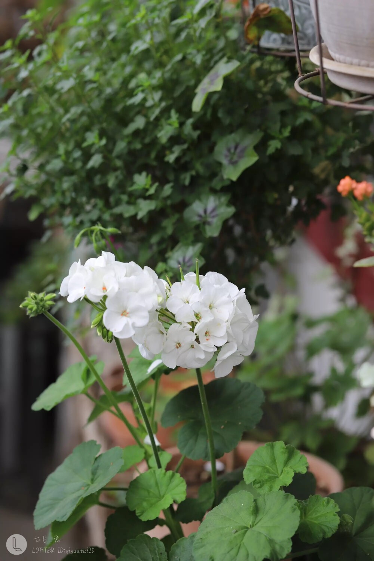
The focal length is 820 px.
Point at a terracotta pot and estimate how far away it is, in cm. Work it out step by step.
Pixel: (233, 462)
Edges: (134, 475), (334, 467)
Apparent size = sqrt((334 - 134)**2 + (475 - 467)**2) = 200 px
Actual size ~ 25.3 cm
Distance from the camera = focal length * actual size / apparent size = 820 * 25.3 / 200 = 103.7 cm
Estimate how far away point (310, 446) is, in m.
1.275
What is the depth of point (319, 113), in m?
0.892
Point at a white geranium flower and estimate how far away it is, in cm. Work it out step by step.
Pixel: (124, 314)
Edges: (117, 336), (132, 293)
Apparent size = sqrt((132 - 117)**2 + (336 - 293)**2) = 46 px
Actual size ~ 3.6 cm
Distance from the camera = focal length * actual size / apparent size = 820 * 3.6 / 46 = 64.2 cm
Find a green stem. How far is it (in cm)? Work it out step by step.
Pixel: (148, 426)
Edges: (116, 337), (178, 539)
Apparent size = sqrt((178 - 116)**2 + (539 - 337)**2) = 211 px
Actual size ~ 19.5 cm
Distance from the camera = focal length * actual size / apparent size = 820 * 19.5 / 211 = 75.8 cm
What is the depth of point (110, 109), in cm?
93.7
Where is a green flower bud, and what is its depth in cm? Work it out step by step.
Pixel: (37, 303)
Edges: (20, 307), (55, 297)
Apparent size = sqrt((55 - 20)**2 + (307 - 297)**2) = 36 px
Actual size ~ 3.3 cm
Distance from the camera = focal length * actual size / apparent size = 820 * 3.3 / 36 = 75.2 cm
